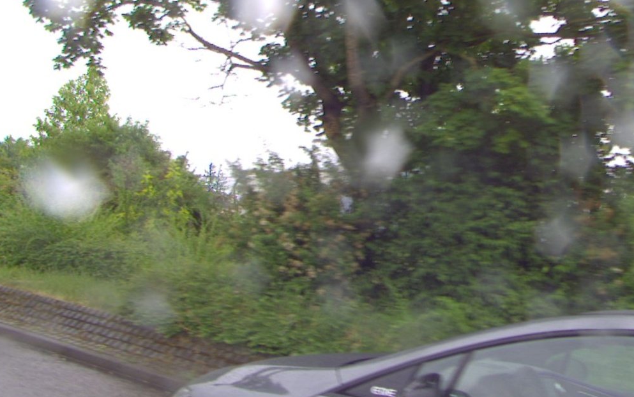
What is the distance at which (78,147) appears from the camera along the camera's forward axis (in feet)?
64.6

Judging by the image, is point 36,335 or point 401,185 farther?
point 36,335

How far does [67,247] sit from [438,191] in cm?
823

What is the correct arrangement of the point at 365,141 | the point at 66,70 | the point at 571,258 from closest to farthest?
the point at 571,258 → the point at 365,141 → the point at 66,70

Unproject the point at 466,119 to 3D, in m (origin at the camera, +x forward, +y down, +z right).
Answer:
(6.87, -0.83, 1.65)

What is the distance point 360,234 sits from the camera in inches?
315

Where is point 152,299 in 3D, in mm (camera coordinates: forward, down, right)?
(8112, 1224, -2031)

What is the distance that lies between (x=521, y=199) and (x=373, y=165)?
6.34ft

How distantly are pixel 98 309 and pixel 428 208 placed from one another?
4.69 metres

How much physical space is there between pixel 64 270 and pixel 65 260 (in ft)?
0.69

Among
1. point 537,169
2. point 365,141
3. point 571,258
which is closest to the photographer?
point 571,258

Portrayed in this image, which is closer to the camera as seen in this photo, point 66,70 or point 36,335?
point 36,335

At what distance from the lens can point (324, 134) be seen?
9.57m

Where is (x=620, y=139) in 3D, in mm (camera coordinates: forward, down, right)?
(8308, -804, 4152)

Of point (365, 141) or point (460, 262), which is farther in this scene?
point (365, 141)

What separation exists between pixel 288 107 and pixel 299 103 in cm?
85

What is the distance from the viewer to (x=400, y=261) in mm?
7936

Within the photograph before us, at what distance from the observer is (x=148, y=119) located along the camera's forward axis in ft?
68.5

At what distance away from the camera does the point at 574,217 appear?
7.57m

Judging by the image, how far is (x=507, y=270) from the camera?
6.79 metres

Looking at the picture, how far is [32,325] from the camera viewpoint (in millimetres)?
8875

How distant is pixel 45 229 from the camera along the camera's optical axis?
13316mm

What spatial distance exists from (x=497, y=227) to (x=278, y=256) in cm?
263
